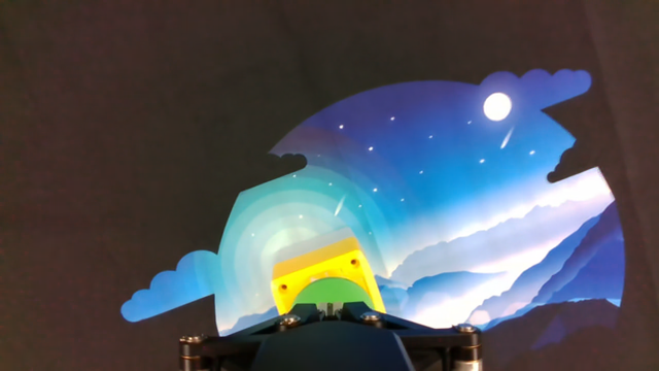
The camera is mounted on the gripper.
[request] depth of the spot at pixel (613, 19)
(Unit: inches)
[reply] 14.7 inches
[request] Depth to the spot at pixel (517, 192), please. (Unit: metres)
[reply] 0.396 metres
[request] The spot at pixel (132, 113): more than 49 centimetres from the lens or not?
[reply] no
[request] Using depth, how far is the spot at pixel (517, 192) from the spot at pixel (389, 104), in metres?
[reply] 0.133 metres
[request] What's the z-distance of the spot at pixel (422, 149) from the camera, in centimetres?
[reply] 38.4 centimetres
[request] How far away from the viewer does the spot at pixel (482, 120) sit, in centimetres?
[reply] 38.2 centimetres
